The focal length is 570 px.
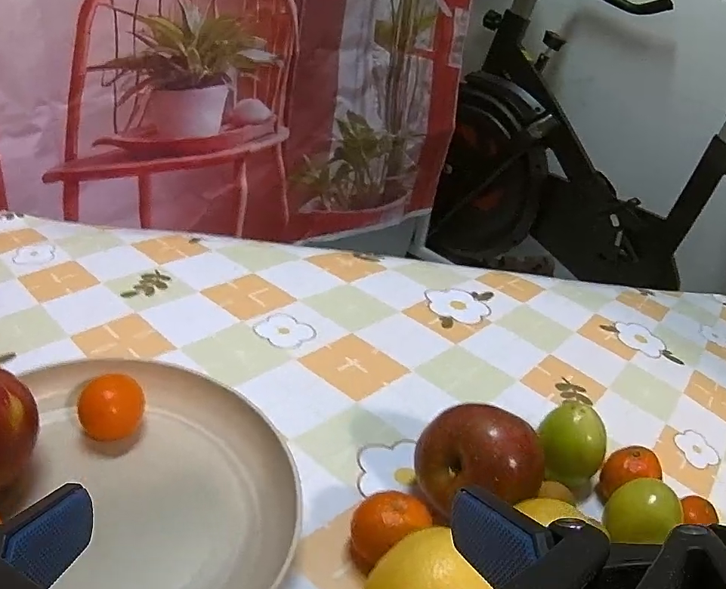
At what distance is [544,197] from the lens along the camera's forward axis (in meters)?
1.391

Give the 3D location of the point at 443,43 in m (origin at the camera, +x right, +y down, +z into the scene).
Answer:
(0.201, -0.581, 1.215)

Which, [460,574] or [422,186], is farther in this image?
[422,186]

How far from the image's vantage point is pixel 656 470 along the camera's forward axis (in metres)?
0.292

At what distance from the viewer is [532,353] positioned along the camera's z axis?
433mm

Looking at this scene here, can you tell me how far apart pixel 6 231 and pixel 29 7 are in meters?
0.345

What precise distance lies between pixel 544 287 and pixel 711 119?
1099 millimetres

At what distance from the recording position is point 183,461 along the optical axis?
10.87 inches

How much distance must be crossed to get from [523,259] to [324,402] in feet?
4.468

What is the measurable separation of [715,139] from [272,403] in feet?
3.740

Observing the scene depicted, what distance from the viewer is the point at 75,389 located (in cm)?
29.1

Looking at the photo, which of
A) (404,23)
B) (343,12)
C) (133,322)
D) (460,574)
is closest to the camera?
(460,574)

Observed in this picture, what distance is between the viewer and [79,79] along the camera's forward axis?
2.255 ft

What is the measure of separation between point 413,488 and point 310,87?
881 mm

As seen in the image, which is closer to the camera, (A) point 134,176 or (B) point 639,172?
(A) point 134,176

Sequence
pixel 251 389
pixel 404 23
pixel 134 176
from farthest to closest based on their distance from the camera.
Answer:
pixel 404 23, pixel 134 176, pixel 251 389

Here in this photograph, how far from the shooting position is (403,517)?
0.791ft

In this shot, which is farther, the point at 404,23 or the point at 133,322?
the point at 404,23

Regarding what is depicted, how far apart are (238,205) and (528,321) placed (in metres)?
0.674

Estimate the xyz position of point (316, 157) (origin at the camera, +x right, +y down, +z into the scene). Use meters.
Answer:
(-0.086, -0.275, 1.109)

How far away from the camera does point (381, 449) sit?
0.317 meters

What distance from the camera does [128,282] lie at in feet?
1.416

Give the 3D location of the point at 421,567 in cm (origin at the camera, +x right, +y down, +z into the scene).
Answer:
(2.5, 10.0, 19.3)
